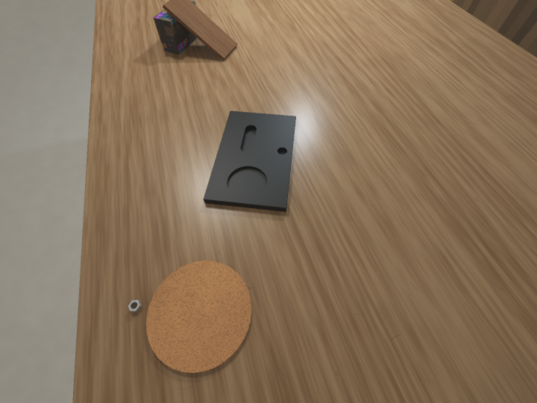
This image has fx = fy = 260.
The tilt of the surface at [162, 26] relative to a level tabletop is 90 degrees.
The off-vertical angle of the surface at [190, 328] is 90 degrees.
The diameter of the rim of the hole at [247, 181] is 5 cm.
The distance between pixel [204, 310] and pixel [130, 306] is 7 cm.
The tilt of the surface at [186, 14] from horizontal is 33 degrees.
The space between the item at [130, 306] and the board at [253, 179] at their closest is 12 cm.
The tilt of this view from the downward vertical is 32 degrees.
